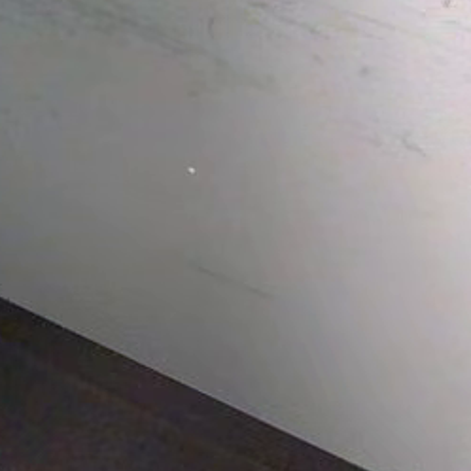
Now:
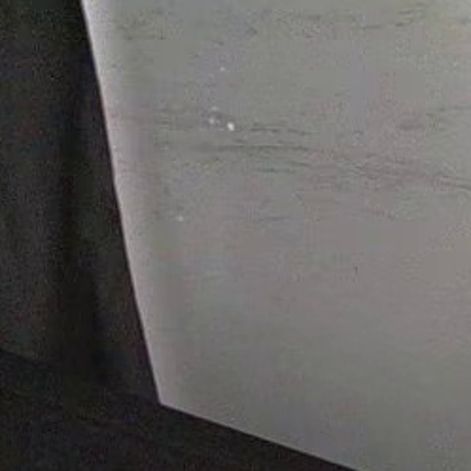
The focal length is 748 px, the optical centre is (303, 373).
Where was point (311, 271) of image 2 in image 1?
[3, 105]
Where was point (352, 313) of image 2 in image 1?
[43, 161]
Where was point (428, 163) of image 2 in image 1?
[144, 13]
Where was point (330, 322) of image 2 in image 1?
[17, 167]
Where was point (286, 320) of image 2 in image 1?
out of view
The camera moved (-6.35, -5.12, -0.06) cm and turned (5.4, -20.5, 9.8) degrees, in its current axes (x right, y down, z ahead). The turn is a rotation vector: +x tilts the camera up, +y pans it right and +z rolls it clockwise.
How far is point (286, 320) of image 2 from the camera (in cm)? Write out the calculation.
Match in image 1: out of view, so can't triangulate
Estimated depth ≈ 89.2 cm
